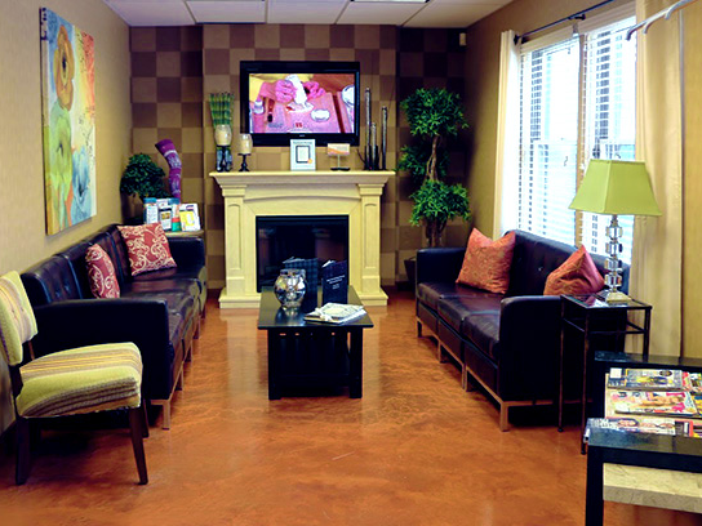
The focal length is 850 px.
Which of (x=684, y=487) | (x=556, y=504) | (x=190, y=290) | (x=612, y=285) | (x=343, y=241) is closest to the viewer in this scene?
(x=684, y=487)

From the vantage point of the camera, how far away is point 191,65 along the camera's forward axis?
27.3 feet

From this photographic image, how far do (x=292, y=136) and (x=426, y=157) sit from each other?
4.36ft

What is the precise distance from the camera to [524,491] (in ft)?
12.2

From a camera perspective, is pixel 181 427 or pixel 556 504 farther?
pixel 181 427

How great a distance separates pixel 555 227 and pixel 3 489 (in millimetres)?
4259

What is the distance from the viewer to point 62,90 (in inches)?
214

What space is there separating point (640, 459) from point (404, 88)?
6357 mm

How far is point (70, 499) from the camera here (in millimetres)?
3656

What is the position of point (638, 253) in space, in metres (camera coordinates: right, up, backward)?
(1.52, 0.05, -4.46)

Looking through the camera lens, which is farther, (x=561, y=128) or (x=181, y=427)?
(x=561, y=128)

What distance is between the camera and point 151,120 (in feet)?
27.5

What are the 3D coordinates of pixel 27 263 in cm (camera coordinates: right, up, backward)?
(-179, 0, -469)

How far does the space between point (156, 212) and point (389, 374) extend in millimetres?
2972

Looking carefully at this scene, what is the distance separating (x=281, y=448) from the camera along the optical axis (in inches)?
168

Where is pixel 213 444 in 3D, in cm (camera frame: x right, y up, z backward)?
(-70, -93, -433)

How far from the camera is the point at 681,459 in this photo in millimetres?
2696

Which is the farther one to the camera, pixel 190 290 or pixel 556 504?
pixel 190 290

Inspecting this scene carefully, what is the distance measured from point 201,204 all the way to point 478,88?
2942mm

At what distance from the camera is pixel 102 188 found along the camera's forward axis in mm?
6881

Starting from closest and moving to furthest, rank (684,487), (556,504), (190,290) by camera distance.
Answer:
(684,487) < (556,504) < (190,290)

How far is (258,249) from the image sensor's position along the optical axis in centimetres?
807

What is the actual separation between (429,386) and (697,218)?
2.02m
